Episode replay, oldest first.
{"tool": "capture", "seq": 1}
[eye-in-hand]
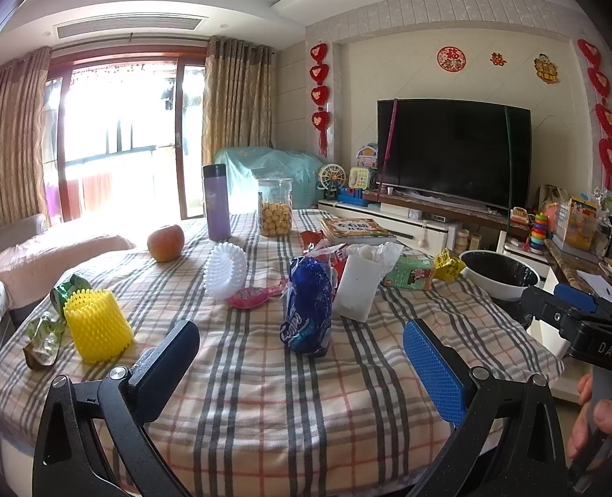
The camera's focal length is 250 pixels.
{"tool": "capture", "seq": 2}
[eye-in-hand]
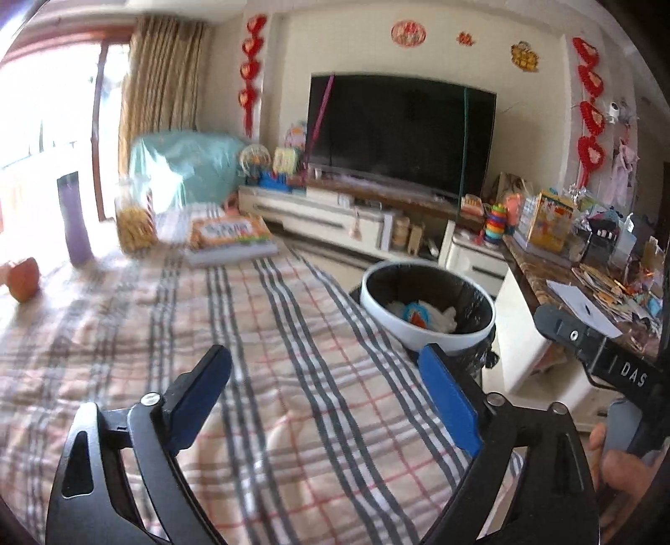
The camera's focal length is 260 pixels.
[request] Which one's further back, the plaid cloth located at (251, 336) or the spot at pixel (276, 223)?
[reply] The spot at pixel (276, 223)
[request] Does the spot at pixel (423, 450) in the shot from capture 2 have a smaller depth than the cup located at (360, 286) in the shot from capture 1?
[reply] Yes
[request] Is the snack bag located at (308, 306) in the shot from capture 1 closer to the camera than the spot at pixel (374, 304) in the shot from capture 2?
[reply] Yes
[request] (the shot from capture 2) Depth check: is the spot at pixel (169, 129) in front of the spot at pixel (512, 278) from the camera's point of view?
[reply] No
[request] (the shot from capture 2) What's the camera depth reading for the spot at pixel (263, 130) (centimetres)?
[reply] About 192.2 centimeters
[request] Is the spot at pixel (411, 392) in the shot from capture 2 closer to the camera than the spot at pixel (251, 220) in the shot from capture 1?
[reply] Yes
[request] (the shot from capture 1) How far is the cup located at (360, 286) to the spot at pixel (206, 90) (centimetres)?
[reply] About 269.6 centimeters
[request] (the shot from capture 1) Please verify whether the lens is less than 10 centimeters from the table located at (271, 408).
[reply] No
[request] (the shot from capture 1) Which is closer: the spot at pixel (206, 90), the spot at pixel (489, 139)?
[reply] The spot at pixel (489, 139)
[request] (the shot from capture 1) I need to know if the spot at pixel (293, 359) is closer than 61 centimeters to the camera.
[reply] Yes
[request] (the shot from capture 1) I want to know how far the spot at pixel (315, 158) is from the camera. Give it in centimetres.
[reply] About 234.5 centimeters
